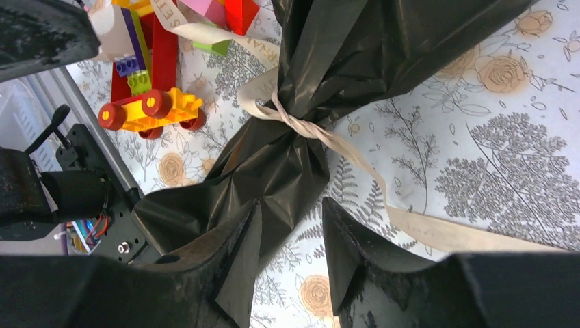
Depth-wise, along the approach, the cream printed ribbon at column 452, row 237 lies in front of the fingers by 2.5 centimeters.
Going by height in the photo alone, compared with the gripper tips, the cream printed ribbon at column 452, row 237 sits lower.
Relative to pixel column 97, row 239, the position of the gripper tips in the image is higher.
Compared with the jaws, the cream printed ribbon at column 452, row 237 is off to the right.
